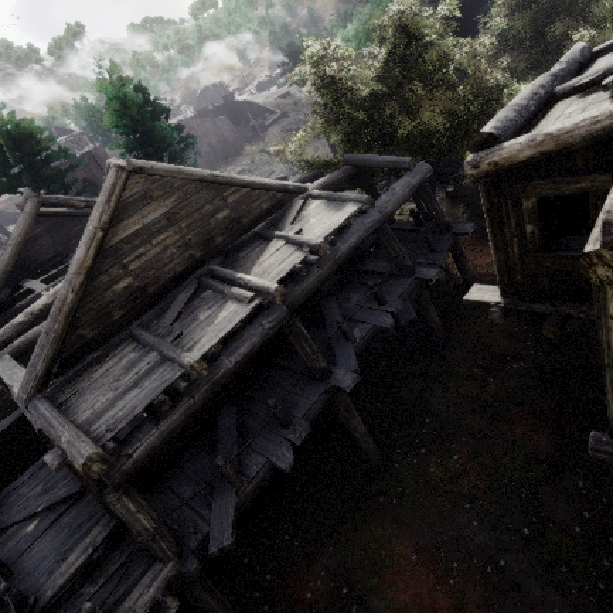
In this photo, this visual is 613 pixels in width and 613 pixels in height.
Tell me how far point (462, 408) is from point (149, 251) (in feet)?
29.8

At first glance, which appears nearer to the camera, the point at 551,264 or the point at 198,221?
the point at 551,264

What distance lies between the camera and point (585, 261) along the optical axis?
4.01 metres

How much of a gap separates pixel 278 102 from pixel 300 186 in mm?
62984

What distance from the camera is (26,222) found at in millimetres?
16963

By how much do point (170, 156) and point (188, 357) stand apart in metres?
21.5

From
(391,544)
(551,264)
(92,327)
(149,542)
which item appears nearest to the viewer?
(551,264)

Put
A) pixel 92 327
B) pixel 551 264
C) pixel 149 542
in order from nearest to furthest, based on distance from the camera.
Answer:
pixel 551 264
pixel 149 542
pixel 92 327

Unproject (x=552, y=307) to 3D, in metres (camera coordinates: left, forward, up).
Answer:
(-4.01, 7.15, -0.01)

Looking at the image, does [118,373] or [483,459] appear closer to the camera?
[118,373]

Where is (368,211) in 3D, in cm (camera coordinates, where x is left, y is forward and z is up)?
(-173, 1218, 264)

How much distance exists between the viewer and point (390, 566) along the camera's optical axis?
34.8 ft

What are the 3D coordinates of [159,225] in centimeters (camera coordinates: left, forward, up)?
(344, 1077, 194)

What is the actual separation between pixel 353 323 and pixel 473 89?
952cm

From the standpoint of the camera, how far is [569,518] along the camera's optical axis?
10.1 m

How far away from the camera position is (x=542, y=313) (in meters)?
7.32

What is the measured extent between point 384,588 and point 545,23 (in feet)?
72.4

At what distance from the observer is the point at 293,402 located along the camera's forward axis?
10932mm

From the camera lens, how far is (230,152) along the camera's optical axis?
179 ft

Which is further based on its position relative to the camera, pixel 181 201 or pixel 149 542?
pixel 181 201

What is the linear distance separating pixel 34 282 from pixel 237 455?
14.3 metres

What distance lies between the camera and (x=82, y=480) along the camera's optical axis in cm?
985

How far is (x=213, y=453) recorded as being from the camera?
10820 millimetres
